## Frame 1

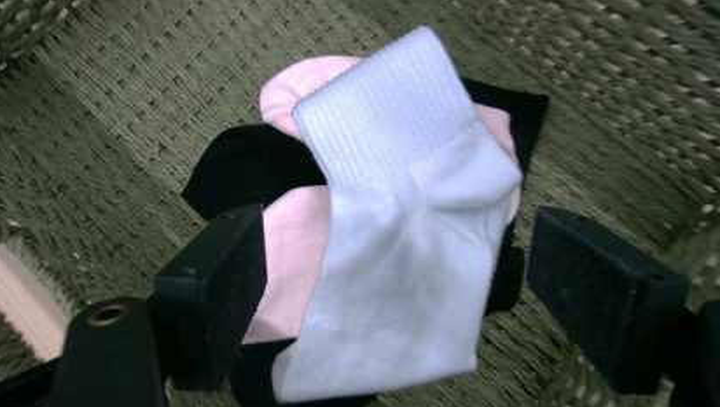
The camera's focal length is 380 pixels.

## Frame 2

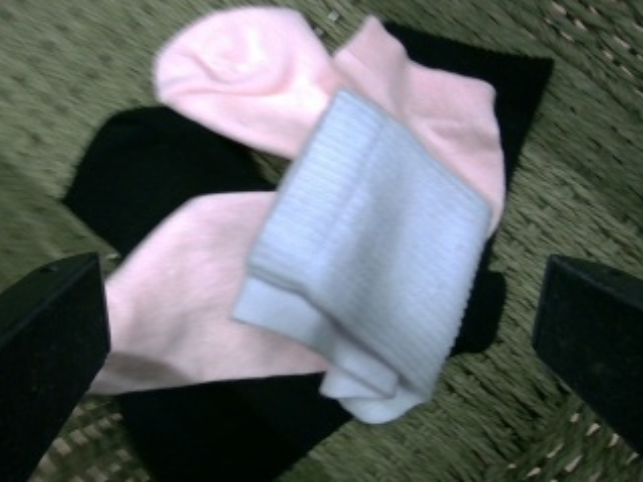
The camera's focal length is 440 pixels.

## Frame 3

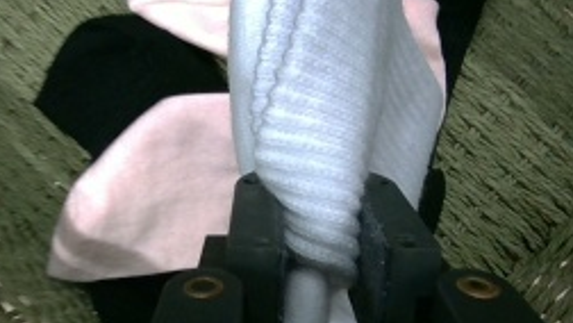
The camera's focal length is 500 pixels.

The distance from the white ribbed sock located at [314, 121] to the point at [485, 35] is 174 millimeters.
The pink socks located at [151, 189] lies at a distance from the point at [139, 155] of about 16 millimeters.
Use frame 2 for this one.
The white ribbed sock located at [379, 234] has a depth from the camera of 146 millimeters.
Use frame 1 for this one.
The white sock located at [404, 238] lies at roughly 163 millimeters from the camera.
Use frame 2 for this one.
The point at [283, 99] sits 192 millimeters from the camera.
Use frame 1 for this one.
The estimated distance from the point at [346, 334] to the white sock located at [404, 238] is 47 millimeters.
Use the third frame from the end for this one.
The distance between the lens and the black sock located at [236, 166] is 223 millimeters.
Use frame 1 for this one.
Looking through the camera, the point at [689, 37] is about 152 millimeters away.
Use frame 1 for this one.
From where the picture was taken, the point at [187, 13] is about 255 millimeters away.
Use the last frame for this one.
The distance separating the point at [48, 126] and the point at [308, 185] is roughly 191 millimeters.
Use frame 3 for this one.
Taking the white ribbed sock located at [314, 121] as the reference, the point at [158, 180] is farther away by 110 millimeters.
